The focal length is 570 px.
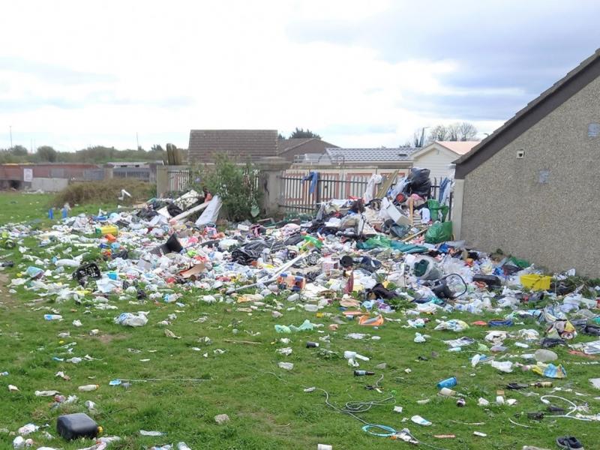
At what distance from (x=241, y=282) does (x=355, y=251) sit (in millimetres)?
3037

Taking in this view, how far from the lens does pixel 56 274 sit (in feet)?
32.7

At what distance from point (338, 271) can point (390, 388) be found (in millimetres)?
5029

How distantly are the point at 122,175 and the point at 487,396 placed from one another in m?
36.0

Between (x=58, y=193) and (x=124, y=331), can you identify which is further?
(x=58, y=193)

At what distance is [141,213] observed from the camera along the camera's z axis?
17562 millimetres

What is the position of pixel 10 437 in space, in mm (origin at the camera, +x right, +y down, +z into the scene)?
(-1966, 1446, 3865)

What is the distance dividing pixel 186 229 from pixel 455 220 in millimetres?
6838

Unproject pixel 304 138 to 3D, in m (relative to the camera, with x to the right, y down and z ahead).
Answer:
(0.47, -9.83, 64.50)

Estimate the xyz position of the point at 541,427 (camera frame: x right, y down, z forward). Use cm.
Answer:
(176, 147, 414)

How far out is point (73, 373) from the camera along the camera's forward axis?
17.1ft

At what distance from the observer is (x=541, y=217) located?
1020cm

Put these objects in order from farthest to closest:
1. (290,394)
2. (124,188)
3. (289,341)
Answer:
1. (124,188)
2. (289,341)
3. (290,394)

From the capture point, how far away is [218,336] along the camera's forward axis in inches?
258

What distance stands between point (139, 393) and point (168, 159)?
18389mm

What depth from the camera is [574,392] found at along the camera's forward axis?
4887mm

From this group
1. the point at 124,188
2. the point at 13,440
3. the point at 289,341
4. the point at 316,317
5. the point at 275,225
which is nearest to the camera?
the point at 13,440

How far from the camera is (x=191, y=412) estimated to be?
14.3 feet

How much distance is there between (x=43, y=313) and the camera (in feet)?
24.1

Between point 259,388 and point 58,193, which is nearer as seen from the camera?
point 259,388

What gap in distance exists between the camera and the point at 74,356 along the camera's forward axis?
5.65 metres

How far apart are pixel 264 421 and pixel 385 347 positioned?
7.69 feet

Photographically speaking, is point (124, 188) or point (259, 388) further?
point (124, 188)
